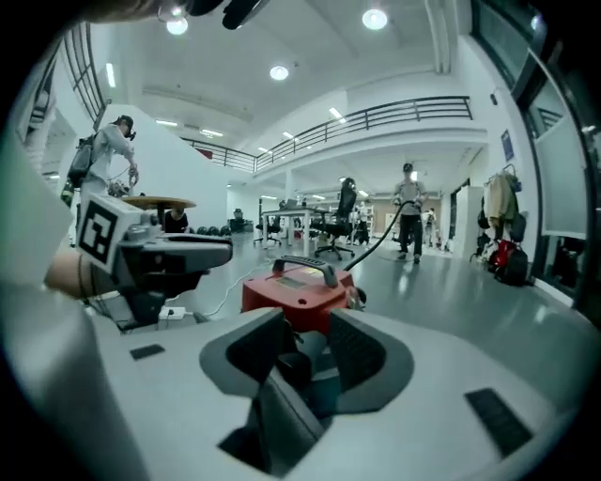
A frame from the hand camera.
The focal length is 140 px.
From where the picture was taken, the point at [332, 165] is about 4.303 m away.
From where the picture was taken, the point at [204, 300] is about 0.868 m away.
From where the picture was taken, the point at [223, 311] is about 0.777 m away.
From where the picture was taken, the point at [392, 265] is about 1.925 m away.
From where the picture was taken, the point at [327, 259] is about 2.174 m away.
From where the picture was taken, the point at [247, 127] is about 6.279 m away.
